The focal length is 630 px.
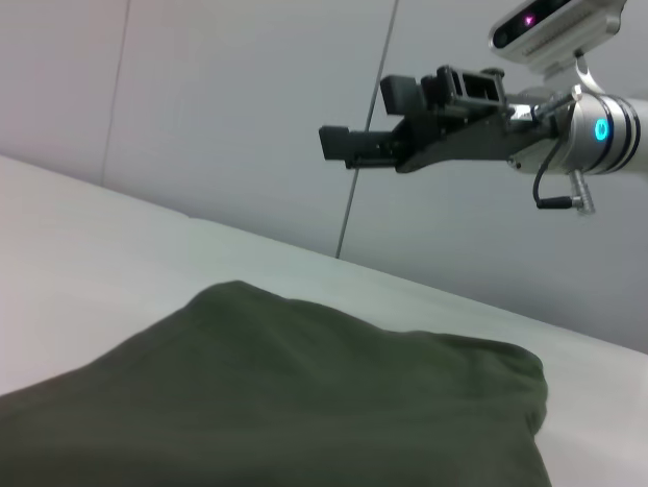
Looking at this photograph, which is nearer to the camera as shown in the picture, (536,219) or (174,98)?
(536,219)

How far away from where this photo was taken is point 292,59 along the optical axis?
0.86 metres

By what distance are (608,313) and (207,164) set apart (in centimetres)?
56.5

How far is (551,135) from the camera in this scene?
377mm

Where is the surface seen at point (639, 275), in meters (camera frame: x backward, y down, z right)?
(-0.745, 0.037, 0.364)

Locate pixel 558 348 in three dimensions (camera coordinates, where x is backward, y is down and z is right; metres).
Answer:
(-0.637, 0.105, 0.233)

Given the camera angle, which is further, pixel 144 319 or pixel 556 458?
pixel 144 319

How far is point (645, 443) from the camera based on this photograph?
449 mm

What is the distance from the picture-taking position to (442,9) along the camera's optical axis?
31.16 inches

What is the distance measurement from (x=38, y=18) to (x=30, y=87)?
10.5 centimetres

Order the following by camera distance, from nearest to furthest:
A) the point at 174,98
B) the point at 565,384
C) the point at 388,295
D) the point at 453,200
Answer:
the point at 565,384
the point at 388,295
the point at 453,200
the point at 174,98

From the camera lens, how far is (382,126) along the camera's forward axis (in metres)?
0.83

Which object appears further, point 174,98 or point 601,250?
point 174,98

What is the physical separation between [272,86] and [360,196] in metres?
0.20

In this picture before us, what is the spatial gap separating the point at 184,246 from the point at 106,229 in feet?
0.28

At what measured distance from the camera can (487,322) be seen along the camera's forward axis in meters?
0.67

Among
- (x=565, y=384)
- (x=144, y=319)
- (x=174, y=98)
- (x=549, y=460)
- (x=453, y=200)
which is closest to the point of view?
(x=549, y=460)

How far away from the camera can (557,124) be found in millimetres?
376

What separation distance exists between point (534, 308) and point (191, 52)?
58.2 cm

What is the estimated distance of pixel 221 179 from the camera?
916 mm

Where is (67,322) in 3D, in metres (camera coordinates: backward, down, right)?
(-0.412, 0.051, -0.166)

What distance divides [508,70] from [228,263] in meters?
0.41

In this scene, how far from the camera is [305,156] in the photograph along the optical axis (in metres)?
0.87
